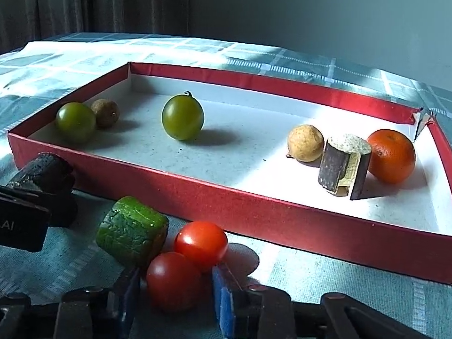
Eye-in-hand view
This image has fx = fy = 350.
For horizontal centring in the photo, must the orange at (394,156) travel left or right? Left.
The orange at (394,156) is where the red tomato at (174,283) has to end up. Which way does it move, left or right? Right.
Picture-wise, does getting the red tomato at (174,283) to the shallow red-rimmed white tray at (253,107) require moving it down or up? Up.
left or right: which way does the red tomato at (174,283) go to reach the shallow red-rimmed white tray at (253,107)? Right.
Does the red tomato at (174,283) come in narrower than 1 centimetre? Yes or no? No.
